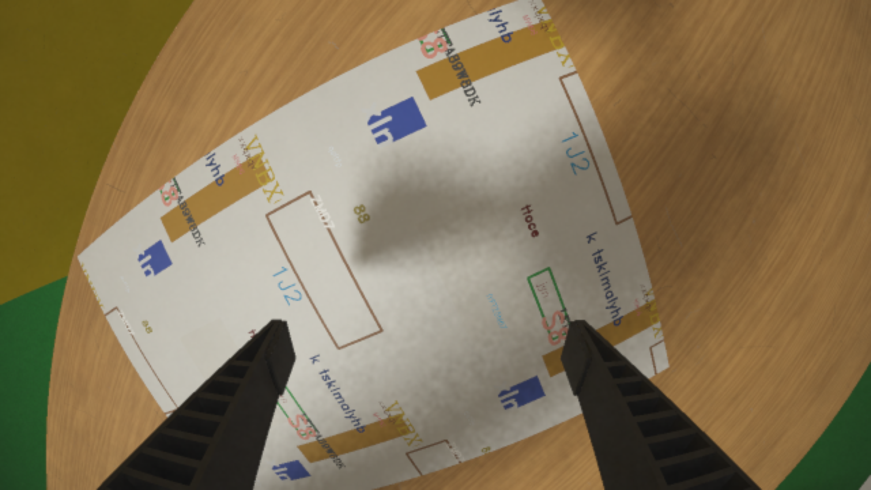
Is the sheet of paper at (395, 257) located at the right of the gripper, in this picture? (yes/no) no
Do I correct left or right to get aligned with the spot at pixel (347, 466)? left
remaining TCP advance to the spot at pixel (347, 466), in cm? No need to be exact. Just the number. 2
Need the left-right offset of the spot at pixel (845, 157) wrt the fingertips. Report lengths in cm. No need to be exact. right by 30
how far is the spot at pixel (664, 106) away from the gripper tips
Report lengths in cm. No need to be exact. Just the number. 16
